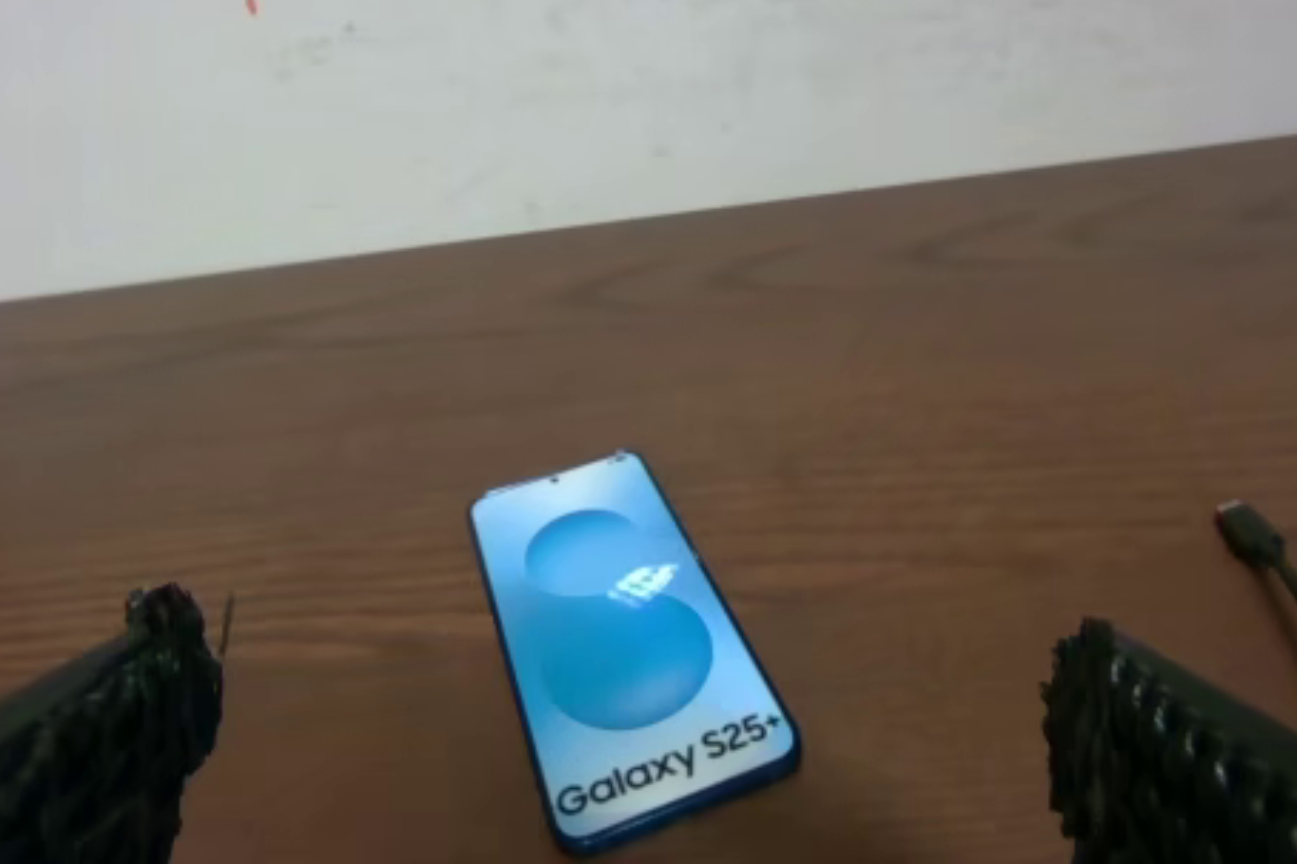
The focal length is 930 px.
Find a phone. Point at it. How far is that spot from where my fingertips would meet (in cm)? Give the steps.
Where the fingertips would meet: at (628, 680), depth ≈ 9.5 cm
Phone: at (659, 722), depth ≈ 27.2 cm
Ahead = object depth - fingertip depth = 27.2 - 9.5 = 17.7 cm
Right of the fingertips ≈ 0.8 cm
Down from the fingertips ≈ 7.5 cm
Total distance = sqrt(ahead^2 + right^2 + down^2) = sqrt(17.7^2 + 0.8^2 + 7.5^2) = 19.2 cm
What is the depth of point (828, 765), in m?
0.264
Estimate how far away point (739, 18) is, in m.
0.557
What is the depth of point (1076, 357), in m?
0.421
